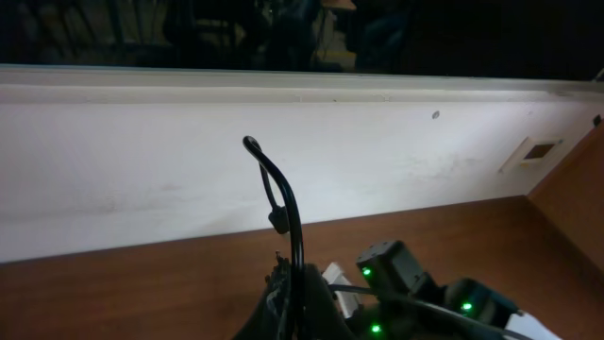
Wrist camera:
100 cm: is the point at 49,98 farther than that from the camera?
No
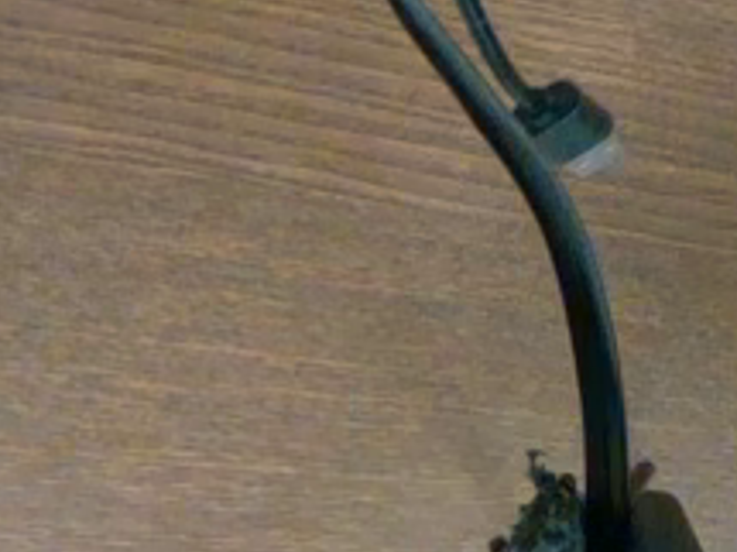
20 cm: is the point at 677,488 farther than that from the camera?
Yes
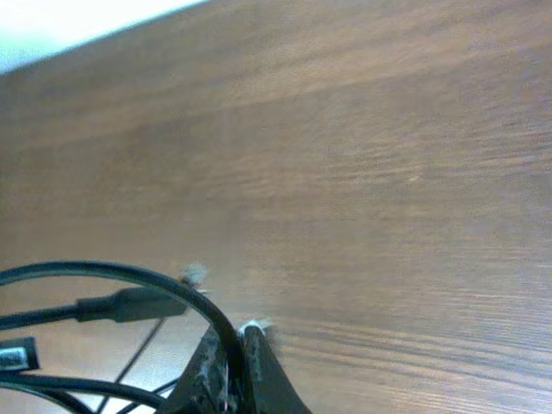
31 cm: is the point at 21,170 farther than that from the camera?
Yes
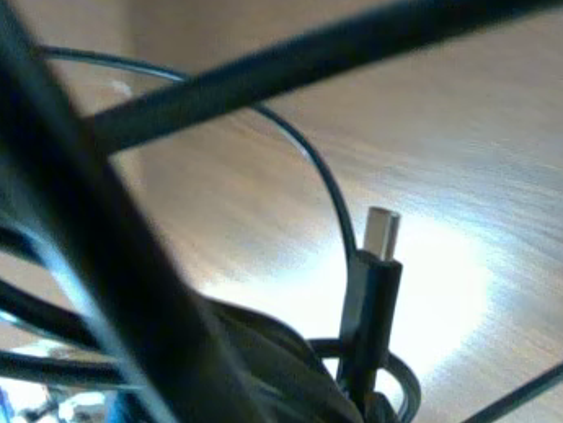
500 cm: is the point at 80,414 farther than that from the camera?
No
